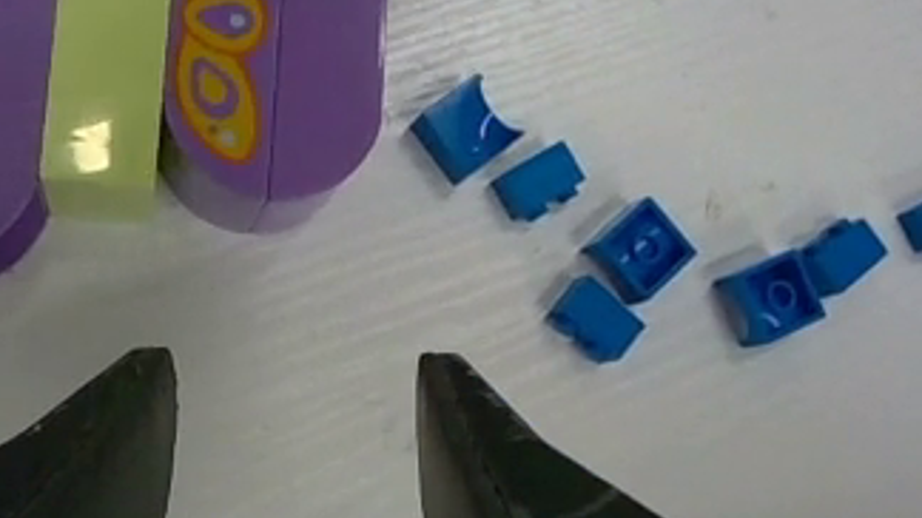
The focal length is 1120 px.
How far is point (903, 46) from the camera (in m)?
0.258
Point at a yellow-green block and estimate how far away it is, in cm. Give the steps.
Pixel: (103, 118)
Edge pixels: (53, 66), (160, 75)
Size in pixels = √((160 - 53)² + (75 - 66)²) = 107 px
Real size ≈ 1.8 cm
Distance = focal length · real size / size in pixels = 1120 · 1.8 / 107 = 18.8 cm
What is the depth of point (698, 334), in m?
0.235
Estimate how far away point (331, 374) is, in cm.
21.8
